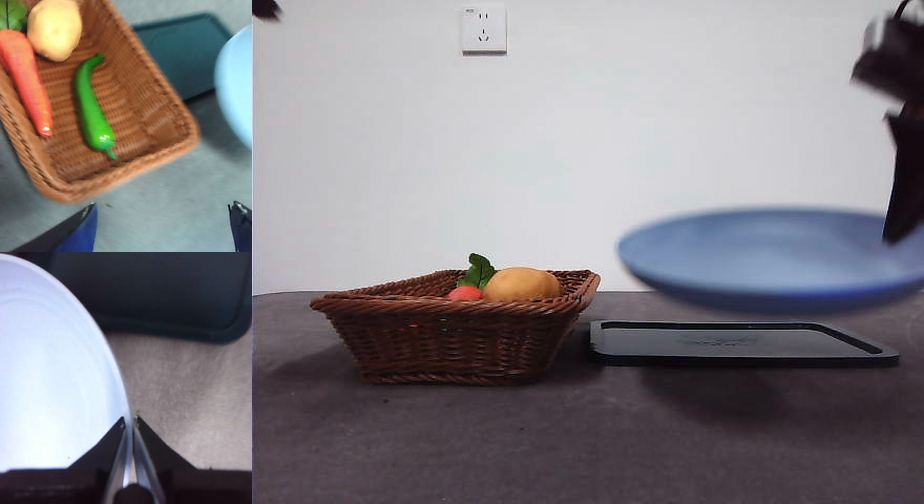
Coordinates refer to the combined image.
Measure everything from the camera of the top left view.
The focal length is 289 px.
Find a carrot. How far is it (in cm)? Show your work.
Location: (22, 64)
Edges: (4, 29), (52, 127)
Size in the image = sqrt((52 - 4)^2 + (127 - 29)^2) = 109 px
True size ≈ 12.8 cm
Distance from the camera = focal length * true size / size in the image = 289 * 12.8 / 109 = 33.9 cm
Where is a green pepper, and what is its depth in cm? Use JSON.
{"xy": [92, 107], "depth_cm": 34.0}
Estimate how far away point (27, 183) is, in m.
0.313
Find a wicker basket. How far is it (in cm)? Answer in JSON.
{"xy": [166, 108], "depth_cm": 36.7}
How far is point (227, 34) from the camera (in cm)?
57.4
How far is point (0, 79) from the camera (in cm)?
30.3
